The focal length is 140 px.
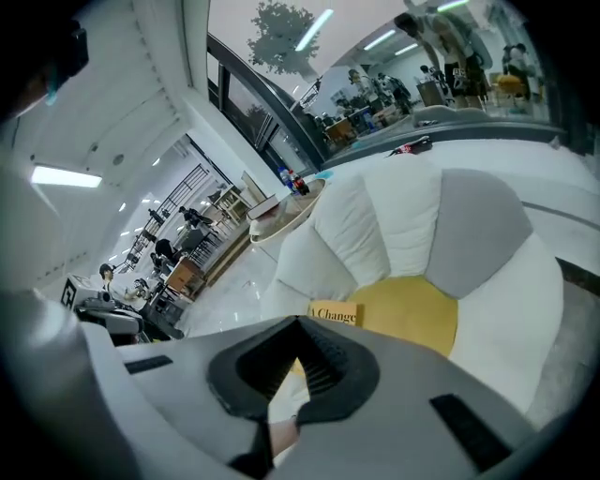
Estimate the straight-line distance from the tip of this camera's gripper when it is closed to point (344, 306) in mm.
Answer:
323

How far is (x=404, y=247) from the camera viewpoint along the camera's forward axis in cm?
31.7

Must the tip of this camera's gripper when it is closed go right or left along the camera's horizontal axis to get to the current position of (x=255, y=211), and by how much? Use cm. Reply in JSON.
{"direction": "left", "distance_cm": 19.9}

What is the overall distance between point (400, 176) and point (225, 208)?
2.91 metres

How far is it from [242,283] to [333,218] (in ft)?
4.75

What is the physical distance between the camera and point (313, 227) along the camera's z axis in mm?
464

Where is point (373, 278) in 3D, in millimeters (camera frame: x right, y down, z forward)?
(217, 108, 390)

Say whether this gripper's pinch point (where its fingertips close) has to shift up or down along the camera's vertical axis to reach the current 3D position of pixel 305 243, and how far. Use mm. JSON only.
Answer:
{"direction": "up", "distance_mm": 50}

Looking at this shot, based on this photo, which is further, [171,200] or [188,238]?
[171,200]

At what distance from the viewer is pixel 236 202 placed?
2.64 meters

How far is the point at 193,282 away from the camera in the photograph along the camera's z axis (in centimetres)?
205.8

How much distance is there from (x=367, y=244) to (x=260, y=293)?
3.538ft

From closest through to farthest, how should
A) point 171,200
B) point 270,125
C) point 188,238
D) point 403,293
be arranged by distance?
point 403,293
point 270,125
point 188,238
point 171,200

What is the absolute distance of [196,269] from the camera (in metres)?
2.13

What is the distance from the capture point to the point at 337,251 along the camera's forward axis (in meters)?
0.44

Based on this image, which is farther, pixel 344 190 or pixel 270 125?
pixel 270 125

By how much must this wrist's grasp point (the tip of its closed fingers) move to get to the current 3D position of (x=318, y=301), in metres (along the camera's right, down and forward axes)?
(0.063, 0.133, 0.323)

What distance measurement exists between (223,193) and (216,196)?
0.697 ft

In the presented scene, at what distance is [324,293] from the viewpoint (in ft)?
1.43

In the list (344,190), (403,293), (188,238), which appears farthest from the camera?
(188,238)

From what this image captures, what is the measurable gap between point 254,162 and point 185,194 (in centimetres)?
421.3

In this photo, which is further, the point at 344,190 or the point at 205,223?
the point at 205,223

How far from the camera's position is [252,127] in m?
1.35

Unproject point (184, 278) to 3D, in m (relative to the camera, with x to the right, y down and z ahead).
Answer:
(-1.937, 0.607, 1.951)

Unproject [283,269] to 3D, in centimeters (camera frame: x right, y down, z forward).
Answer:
(-5.8, 9.3, 48.4)

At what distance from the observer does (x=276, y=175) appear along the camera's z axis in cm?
180.0

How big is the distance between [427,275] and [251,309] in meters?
1.22
